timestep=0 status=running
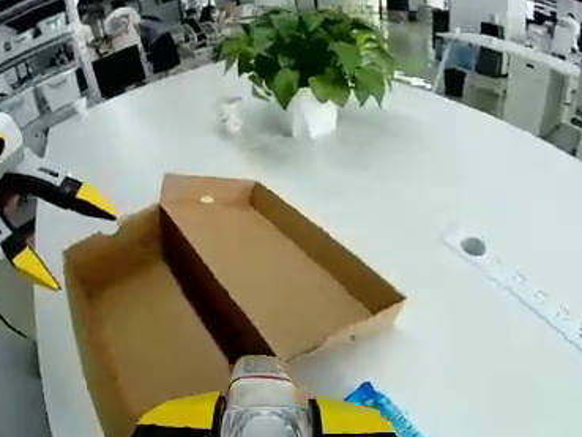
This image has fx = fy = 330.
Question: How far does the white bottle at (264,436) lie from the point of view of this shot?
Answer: 8 cm.

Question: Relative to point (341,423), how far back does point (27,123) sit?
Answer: 162 cm.

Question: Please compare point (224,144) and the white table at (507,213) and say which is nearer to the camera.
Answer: The white table at (507,213).

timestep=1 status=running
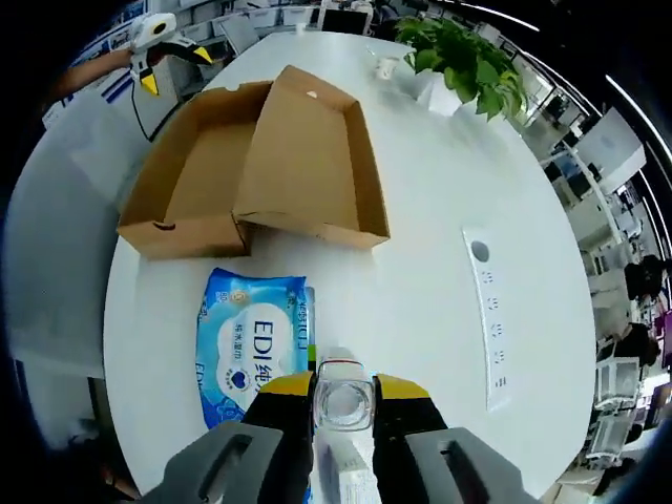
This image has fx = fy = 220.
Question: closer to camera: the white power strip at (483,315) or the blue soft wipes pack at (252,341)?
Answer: The blue soft wipes pack.

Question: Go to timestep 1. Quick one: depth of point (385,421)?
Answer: 6 cm.

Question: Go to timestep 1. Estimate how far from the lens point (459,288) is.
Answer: 28 cm.

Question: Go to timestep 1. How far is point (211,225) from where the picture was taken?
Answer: 17 cm.

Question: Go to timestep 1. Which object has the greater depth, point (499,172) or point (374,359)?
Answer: Point (499,172).

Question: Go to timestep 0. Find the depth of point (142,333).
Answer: 36 cm.

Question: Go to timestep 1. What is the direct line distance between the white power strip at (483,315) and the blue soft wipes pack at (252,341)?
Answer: 30 cm.

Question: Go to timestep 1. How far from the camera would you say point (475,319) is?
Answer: 27 cm.

